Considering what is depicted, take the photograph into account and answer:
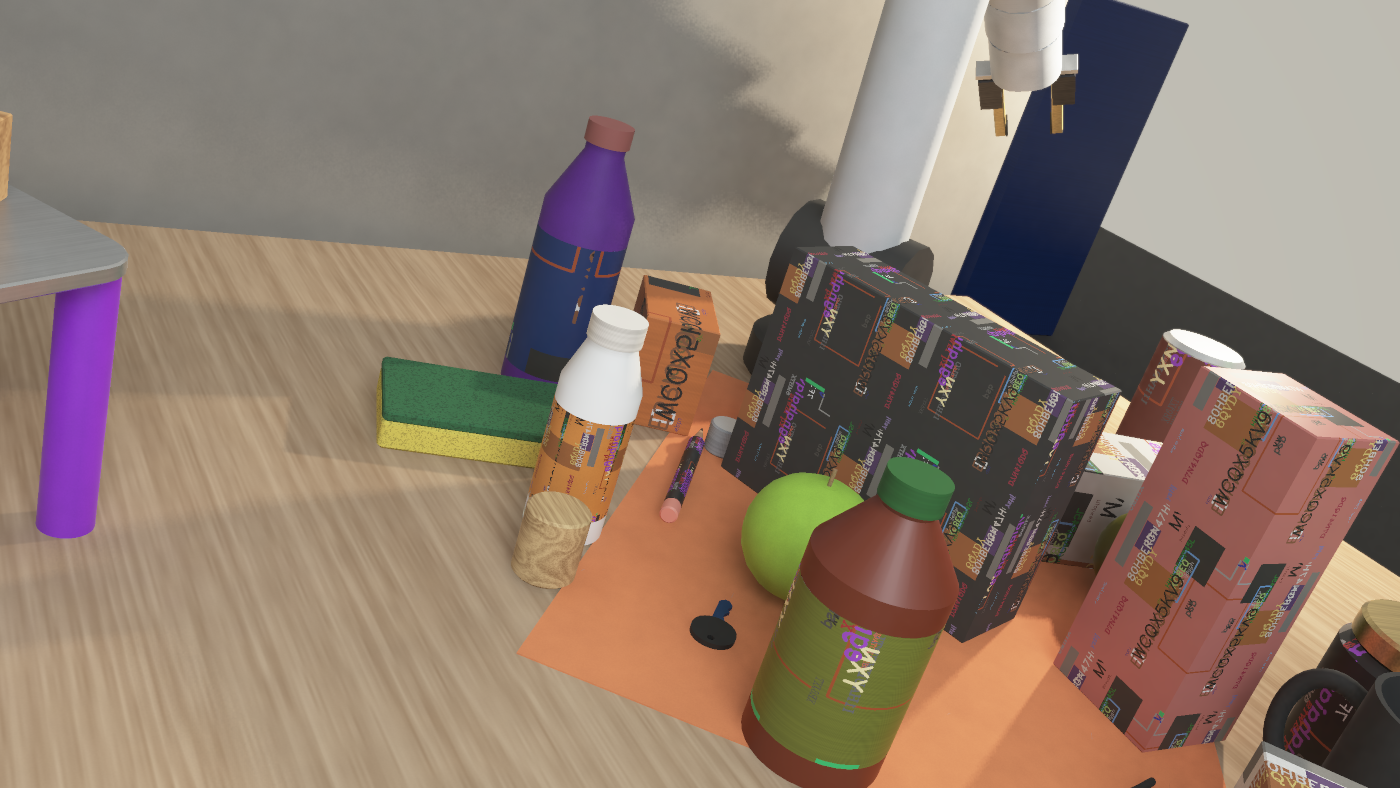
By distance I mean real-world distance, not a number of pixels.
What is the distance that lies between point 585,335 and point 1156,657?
39.6 cm

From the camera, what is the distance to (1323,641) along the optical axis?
32.81 inches

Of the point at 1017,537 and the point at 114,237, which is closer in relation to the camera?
the point at 1017,537

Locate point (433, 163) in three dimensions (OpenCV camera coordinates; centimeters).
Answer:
(-22.0, -19.1, 101.2)

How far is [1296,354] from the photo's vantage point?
4.806 meters

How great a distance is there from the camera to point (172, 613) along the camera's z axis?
0.526m

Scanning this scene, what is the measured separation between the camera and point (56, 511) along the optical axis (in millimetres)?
543

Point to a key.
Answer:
(714, 628)

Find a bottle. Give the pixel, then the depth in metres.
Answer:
(855, 634), 0.510 metres

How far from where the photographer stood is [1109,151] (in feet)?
12.176

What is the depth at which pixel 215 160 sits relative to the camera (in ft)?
3.031

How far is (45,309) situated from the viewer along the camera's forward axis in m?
0.732

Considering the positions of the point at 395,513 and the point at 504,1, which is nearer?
the point at 395,513

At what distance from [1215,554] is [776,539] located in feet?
0.722

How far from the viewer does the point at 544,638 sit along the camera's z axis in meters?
0.584

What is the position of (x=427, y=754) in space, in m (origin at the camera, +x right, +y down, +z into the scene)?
(-0.110, 0.146, 0.495)

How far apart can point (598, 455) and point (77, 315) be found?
0.254 meters

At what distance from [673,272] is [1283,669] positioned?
60.9 centimetres
